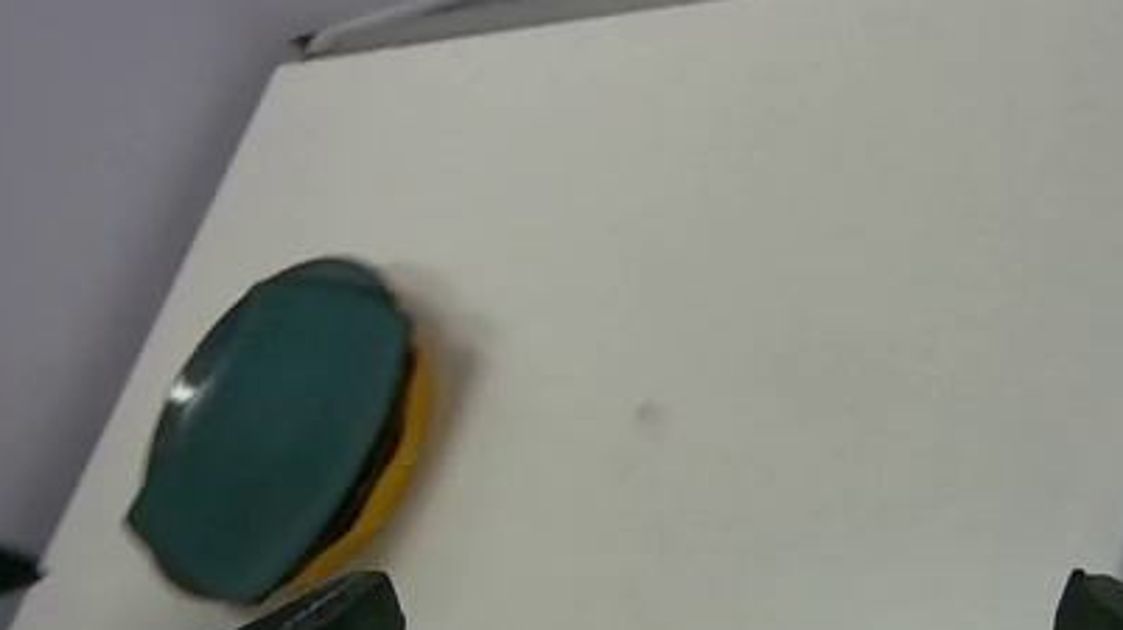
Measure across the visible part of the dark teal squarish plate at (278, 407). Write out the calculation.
Real size ≈ 20.0 cm
Edges: (176, 580), (369, 271)
Size in pixels = √((369 − 176)² + (580 − 271)²) = 364 px
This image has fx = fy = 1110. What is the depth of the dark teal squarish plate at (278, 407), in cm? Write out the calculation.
Depth = focal length × real size ÷ size in pixels = 1110 × 20.0 ÷ 364 = 61.0 cm
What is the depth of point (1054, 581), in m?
0.40
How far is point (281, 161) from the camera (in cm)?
81.1
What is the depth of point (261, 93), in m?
0.90
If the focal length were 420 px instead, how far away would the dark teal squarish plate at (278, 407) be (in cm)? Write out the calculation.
Depth = focal length × real size ÷ size in pixels = 420 × 20.0 ÷ 364 = 23.1 cm
